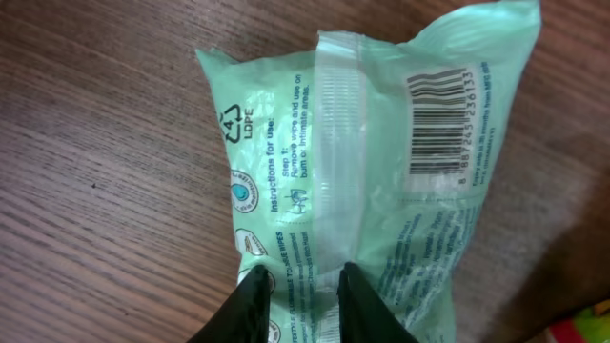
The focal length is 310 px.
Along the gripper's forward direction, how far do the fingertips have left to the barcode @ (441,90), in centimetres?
0.6
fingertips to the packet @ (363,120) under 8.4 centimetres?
yes
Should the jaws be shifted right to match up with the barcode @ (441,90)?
yes
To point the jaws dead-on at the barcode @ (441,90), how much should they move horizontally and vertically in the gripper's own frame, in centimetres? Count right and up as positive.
3.4, 5.7
